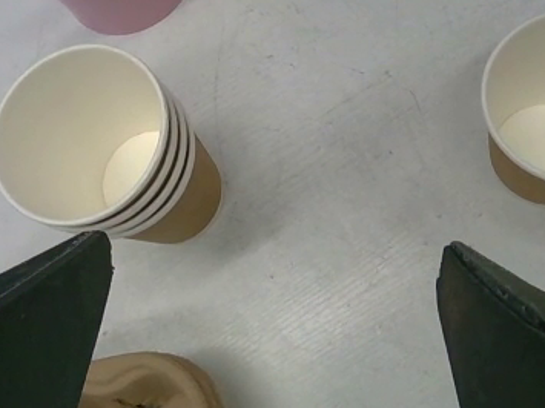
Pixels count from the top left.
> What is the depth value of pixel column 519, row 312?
I'd estimate 9.6 centimetres.
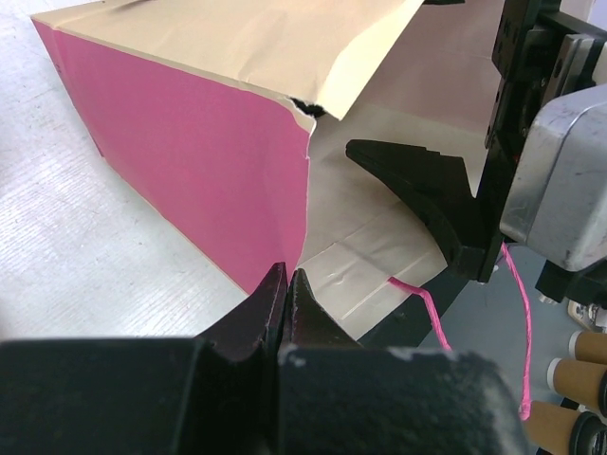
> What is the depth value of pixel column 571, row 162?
I'd estimate 8.8 centimetres.
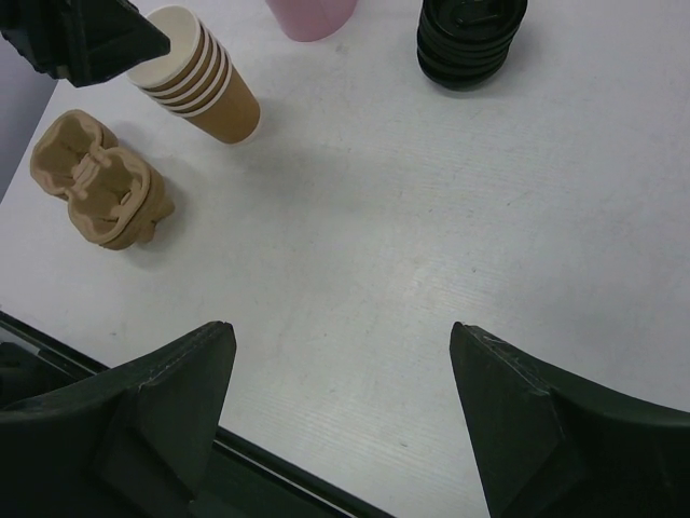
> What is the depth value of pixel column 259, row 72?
I'd estimate 53.0 centimetres.
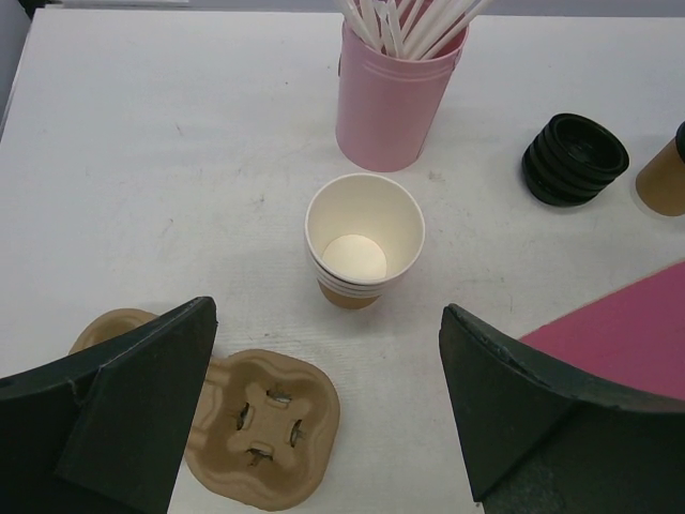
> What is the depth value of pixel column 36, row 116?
I'd estimate 47.4 centimetres.
